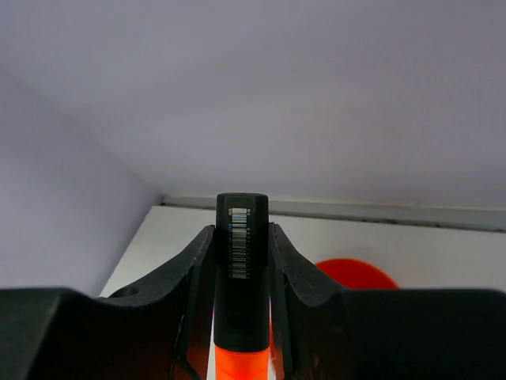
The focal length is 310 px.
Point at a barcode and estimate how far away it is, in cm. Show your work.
Pixel: (239, 243)
Edges: (238, 208), (239, 278)
Size in the image = √((239 - 238)² + (278 - 208)²) = 70 px
Actual size ≈ 2.9 cm
Depth = focal length × actual size / size in the image = 310 × 2.9 / 70 = 12.8 cm
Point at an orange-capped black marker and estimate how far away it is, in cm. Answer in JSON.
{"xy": [241, 302], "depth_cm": 13.0}
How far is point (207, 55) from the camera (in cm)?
36.0
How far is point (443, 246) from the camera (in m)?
0.384
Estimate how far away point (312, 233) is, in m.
0.501
